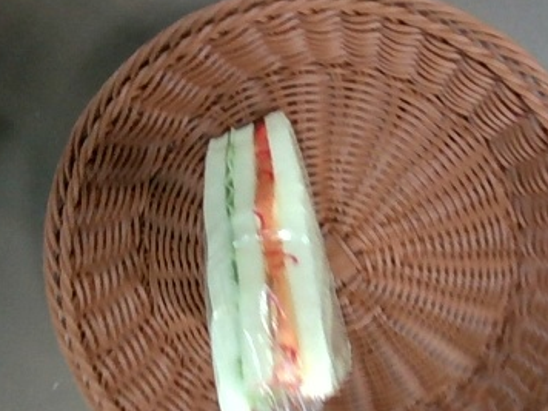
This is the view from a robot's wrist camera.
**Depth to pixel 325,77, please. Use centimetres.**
I'd estimate 32.5 centimetres.

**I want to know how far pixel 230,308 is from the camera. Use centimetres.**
I'd say 25.7 centimetres.

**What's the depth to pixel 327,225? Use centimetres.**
The camera is 33.5 centimetres from pixel 327,225.

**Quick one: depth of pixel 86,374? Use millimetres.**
About 328 millimetres from the camera.

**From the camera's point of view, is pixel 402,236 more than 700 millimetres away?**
no

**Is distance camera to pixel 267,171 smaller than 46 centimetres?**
yes

